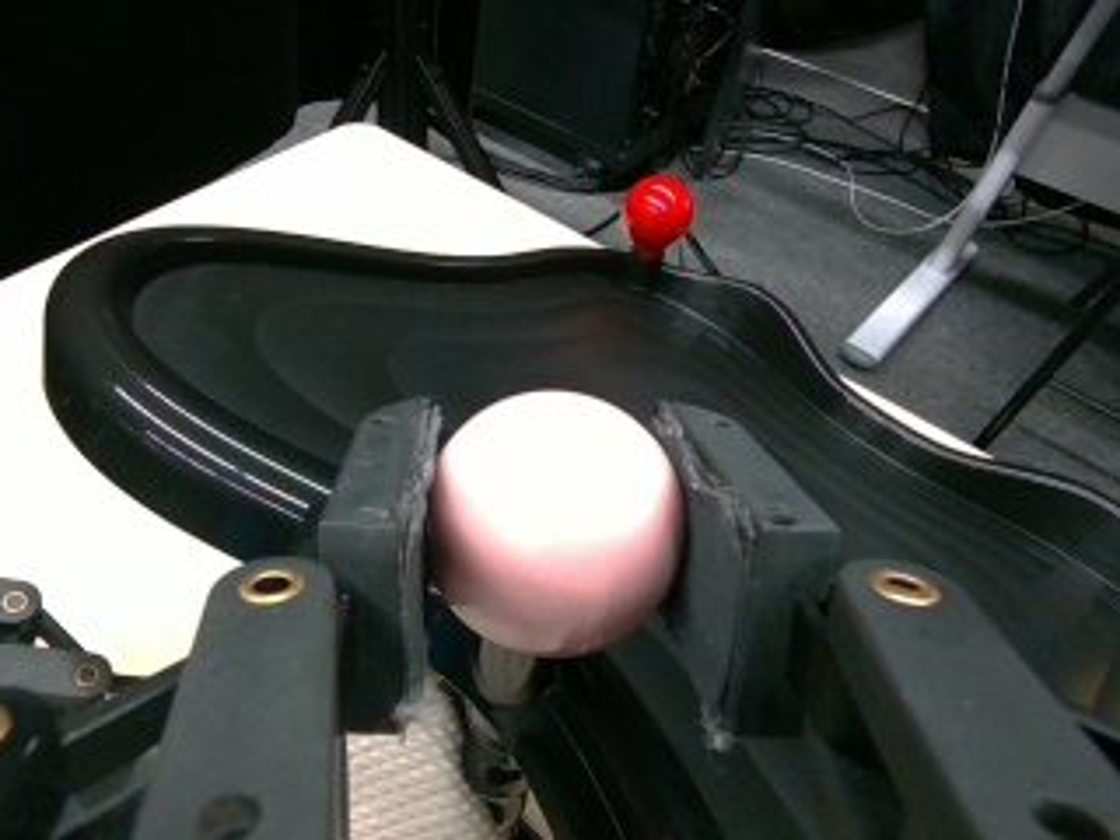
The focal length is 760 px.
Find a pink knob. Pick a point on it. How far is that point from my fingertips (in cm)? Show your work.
Where the fingertips would meet: pixel (538, 463), depth ~ 11.2 cm
Pink knob: pixel (554, 519), depth ~ 8.2 cm
Ahead = object depth - fingertip depth = 8.2 - 11.2 = -3.0 cm
Right of the fingertips ~ -0.1 cm
Down from the fingertips ~ 0.4 cm
Distance = sqrt(ahead**2 + right**2 + down**2) = sqrt((-3.0)**2 + (-0.1)**2 + 0.4**2) = 3.0 cm
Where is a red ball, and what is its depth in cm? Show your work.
Position in the image: (656, 208)
Edges: (630, 239), (685, 184)
Size in the image = sqrt((685 - 630)**2 + (239 - 184)**2) = 78 px
Real size ~ 3.2 cm
Distance = focal length * real size / size in the image = 760 * 3.2 / 78 = 31.2 cm
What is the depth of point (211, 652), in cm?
6.1
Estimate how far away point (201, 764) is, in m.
0.050
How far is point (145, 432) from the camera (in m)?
0.108
